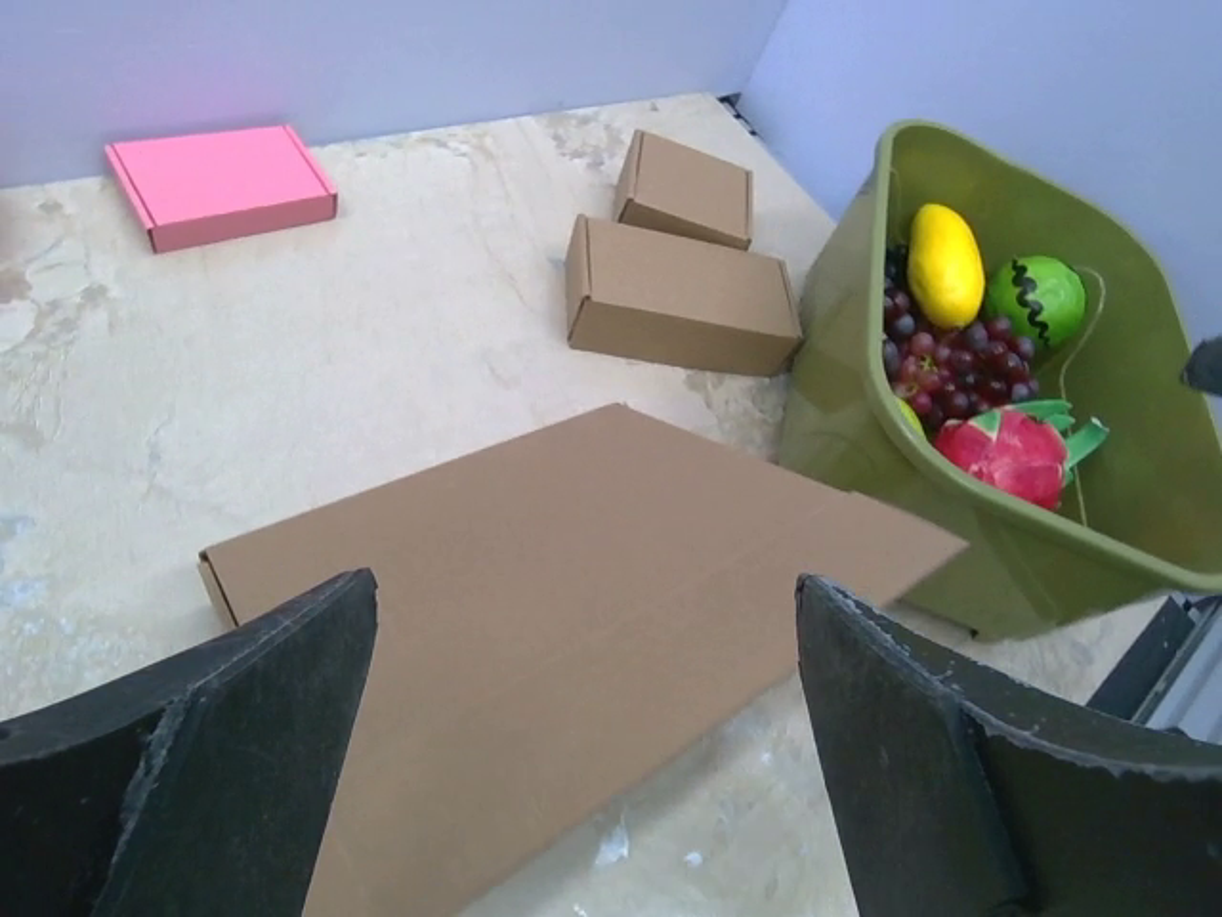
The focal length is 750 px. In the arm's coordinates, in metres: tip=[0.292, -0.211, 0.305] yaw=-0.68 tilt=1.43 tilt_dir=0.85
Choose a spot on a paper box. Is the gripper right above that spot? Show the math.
Paper box: at (655, 297)
Where the gripper would land: (491, 728)
Error right in the picture ≈ 0.112 m
Error up in the picture ≈ 0.357 m
Picture right, in the arm's axes = (cos(yaw), sin(yaw)) = (cos(-0.68), sin(-0.68)) = (0.778, -0.629)
Picture up, in the arm's axes = (-sin(yaw), cos(yaw)) = (0.629, 0.778)
Move = error right × picture right + error up × picture up = 0.112 × (0.778, -0.629) + 0.357 × (0.629, 0.778) = (0.312, 0.207) m
Goal = tip + move = (0.292, -0.211) + (0.312, 0.207) = (0.604, -0.004) m
Length of the move = √(0.312² + 0.207²) = 0.374 m
Lined up (within 0.02 m)? 0.374 ≥ 0.02, so no
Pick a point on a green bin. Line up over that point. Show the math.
Green bin: at (1054, 554)
Where the gripper would land: (491, 728)
Error right in the picture ≈ 0.325 m
Error up in the picture ≈ 0.133 m
Picture right, in the arm's axes = (cos(yaw), sin(yaw)) = (cos(-0.68), sin(-0.68)) = (0.778, -0.629)
Picture up, in the arm's axes = (-sin(yaw), cos(yaw)) = (0.629, 0.778)
Move = error right × picture right + error up × picture up = 0.325 × (0.778, -0.629) + 0.133 × (0.629, 0.778) = (0.337, -0.101) m
Goal = tip + move = (0.292, -0.211) + (0.337, -0.101) = (0.629, -0.312) m
Length of the move = √(0.337² + (-0.101)²) = 0.352 m
Lined up before moving (within 0.02 m)? 0.352 ≥ 0.02, so no
